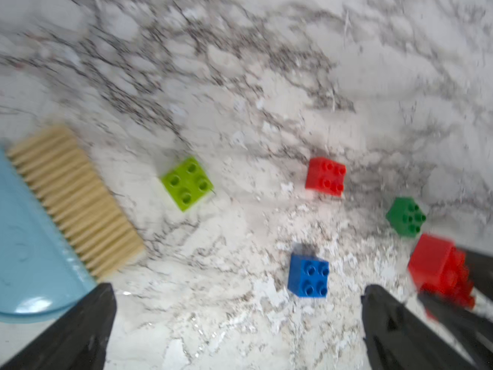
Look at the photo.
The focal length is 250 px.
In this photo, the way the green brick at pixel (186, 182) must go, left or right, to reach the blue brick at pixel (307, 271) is right.
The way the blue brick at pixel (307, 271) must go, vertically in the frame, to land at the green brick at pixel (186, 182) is up.
